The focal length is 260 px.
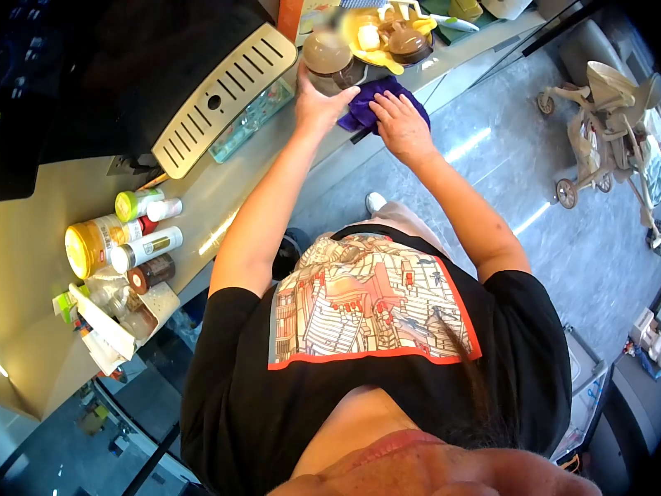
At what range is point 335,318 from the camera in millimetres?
248

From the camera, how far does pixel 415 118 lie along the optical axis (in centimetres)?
38.4

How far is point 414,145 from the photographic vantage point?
0.389m

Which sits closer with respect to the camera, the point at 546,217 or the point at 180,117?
the point at 180,117

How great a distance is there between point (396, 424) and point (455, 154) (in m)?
1.308

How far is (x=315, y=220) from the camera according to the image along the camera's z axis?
54.96 inches

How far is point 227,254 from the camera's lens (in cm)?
32.4

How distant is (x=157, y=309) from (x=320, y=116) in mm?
597

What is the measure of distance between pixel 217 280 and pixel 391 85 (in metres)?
0.454

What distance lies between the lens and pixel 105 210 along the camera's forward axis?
1.366 feet

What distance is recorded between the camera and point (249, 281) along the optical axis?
1.032 ft

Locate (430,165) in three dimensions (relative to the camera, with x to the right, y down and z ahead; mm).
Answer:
(170, -139, 389)

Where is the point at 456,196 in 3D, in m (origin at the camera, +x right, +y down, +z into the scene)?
(0.197, -0.080, 0.358)

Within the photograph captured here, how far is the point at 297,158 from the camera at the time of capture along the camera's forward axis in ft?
1.170

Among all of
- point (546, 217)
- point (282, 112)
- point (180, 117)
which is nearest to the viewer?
point (180, 117)

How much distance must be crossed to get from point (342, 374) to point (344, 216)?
3.889 feet

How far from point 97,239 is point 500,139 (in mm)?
1672

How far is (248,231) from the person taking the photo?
0.333m

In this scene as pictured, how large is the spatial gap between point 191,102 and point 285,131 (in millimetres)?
203

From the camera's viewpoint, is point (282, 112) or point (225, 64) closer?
point (225, 64)

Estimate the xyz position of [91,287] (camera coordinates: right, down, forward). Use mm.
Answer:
(-676, 109, 473)

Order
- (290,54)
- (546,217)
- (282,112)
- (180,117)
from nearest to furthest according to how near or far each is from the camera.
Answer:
(290,54) → (180,117) → (282,112) → (546,217)
